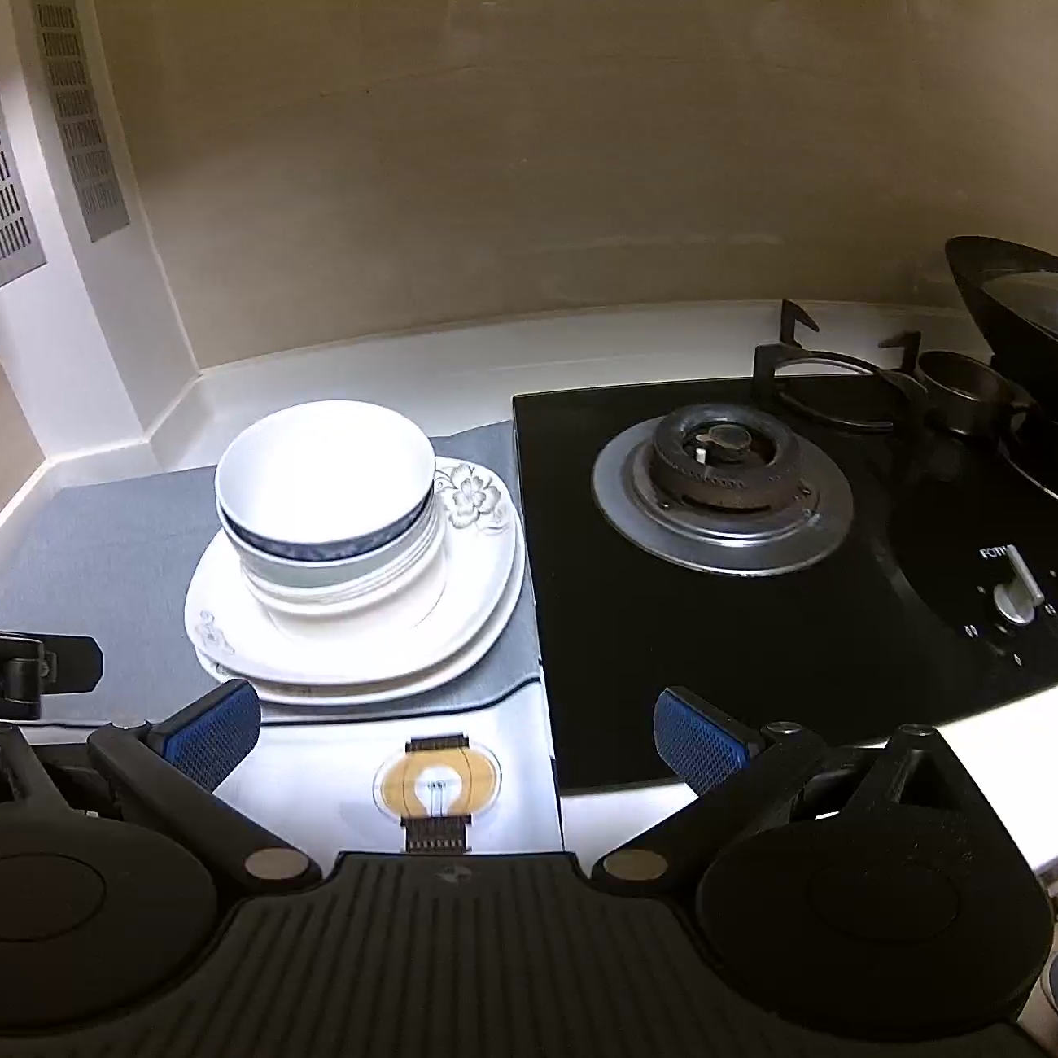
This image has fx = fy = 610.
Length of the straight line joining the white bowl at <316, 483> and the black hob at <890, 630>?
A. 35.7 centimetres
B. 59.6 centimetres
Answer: A
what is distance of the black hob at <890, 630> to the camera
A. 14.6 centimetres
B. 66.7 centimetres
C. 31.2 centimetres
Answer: C
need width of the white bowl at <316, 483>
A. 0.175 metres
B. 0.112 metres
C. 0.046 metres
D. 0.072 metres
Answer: B
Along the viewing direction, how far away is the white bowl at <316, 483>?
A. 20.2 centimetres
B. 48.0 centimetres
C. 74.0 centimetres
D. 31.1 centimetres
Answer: D
